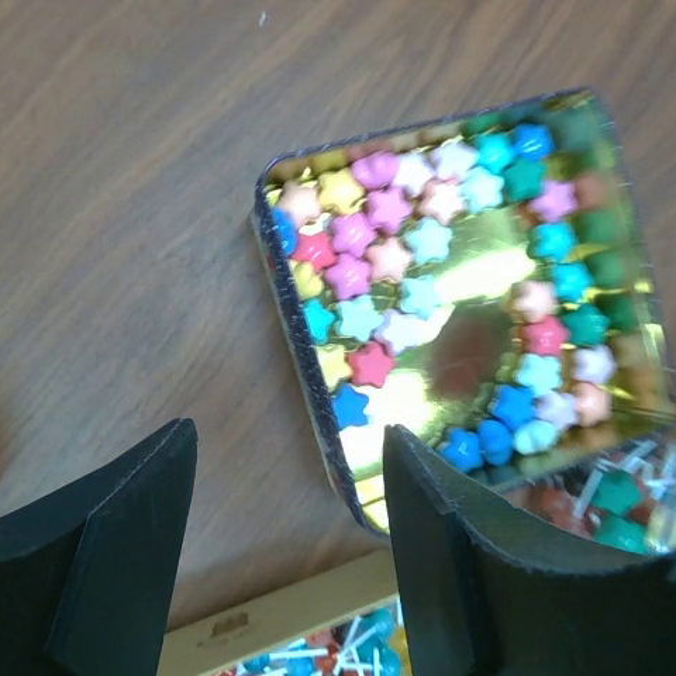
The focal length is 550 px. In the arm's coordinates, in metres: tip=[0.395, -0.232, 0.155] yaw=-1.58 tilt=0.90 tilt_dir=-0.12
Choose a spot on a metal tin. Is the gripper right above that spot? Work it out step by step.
Metal tin: at (473, 344)
Going straight down, the gripper lands at: (262, 402)
Gap right in the image ~ 0.114 m
Gap up in the image ~ 0.031 m
Image right, in the arm's axes = (cos(yaw), sin(yaw)) = (cos(-1.58), sin(-1.58)) = (-0.009, -1.000)
Image up, in the arm's axes = (-sin(yaw), cos(yaw)) = (1.000, -0.009)
Move = gap right * image right + gap up * image up = 0.114 * (-0.009, -1.000) + 0.031 * (1.000, -0.009) = (0.030, -0.114) m
Target = tip + move = (0.395, -0.232) + (0.030, -0.114) = (0.425, -0.346) m
Length of the move = sqrt(0.030**2 + (-0.114)**2) = 0.118 m
Lined up (within 0.02 m)? 0.118 >= 0.02, so no
